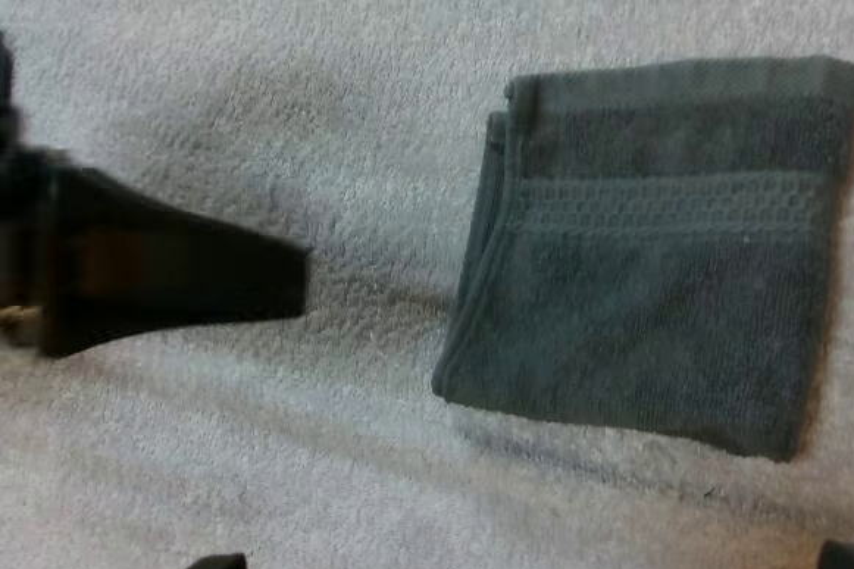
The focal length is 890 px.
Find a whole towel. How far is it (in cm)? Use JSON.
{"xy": [703, 278], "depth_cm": 29.8}
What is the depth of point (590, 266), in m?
0.315
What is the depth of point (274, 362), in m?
0.362
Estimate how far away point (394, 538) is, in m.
0.333
